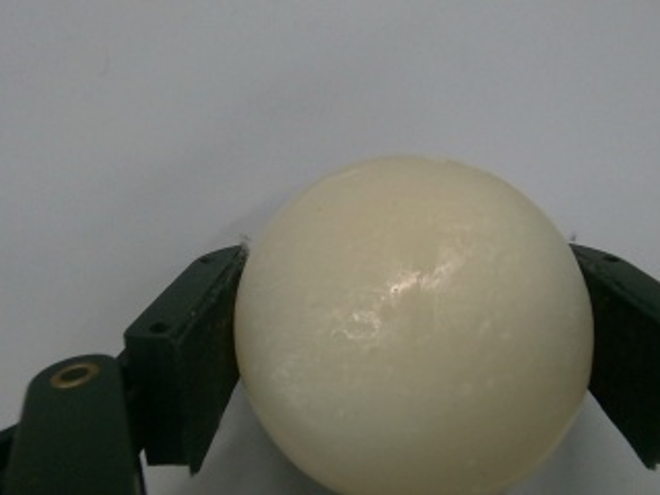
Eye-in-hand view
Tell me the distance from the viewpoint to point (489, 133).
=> 13.4 centimetres
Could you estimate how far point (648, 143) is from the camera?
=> 12.9 centimetres
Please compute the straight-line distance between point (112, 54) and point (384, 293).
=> 13.9 centimetres
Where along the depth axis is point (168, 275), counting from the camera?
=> 12.0 centimetres
